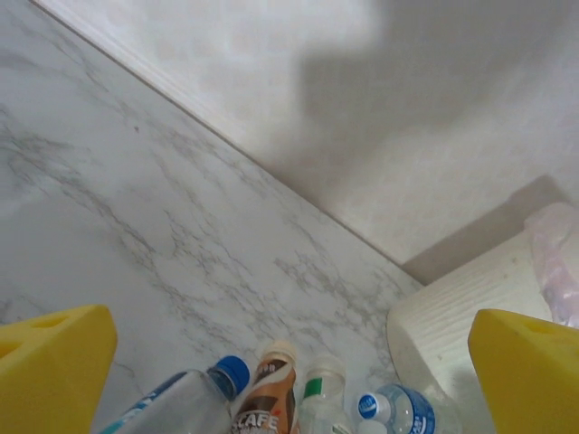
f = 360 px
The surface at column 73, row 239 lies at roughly 11.3 inches from the camera.
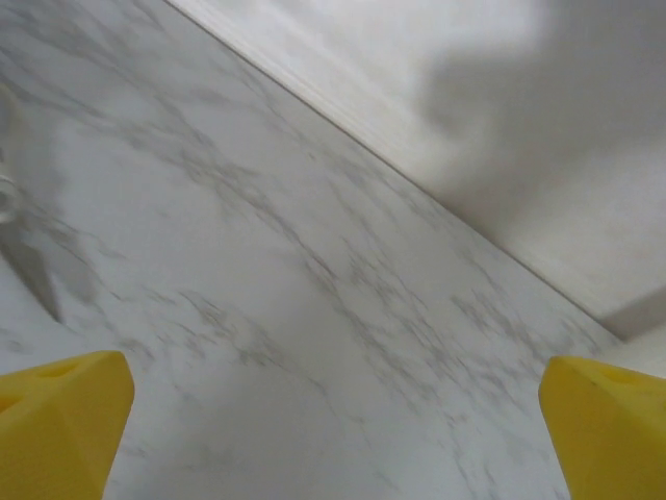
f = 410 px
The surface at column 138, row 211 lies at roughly 11.9 inches from the camera.
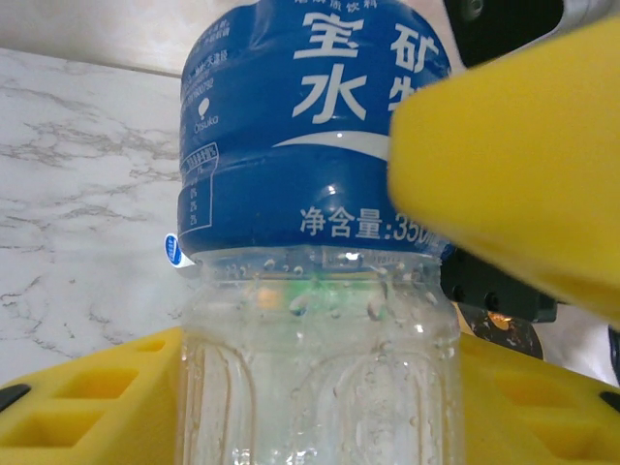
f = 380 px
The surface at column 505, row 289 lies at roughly 4.9 inches from the camera.
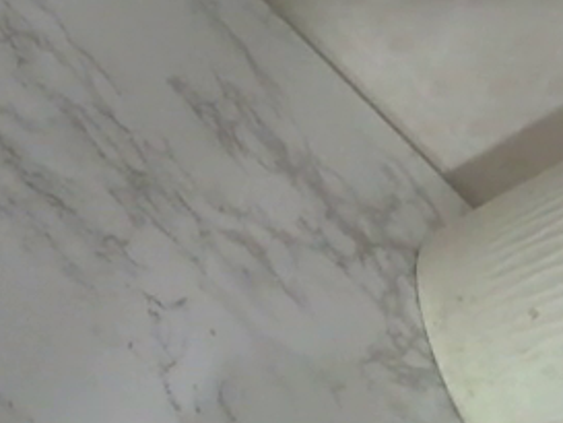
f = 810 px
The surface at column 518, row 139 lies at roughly 30.0 inches from the camera.
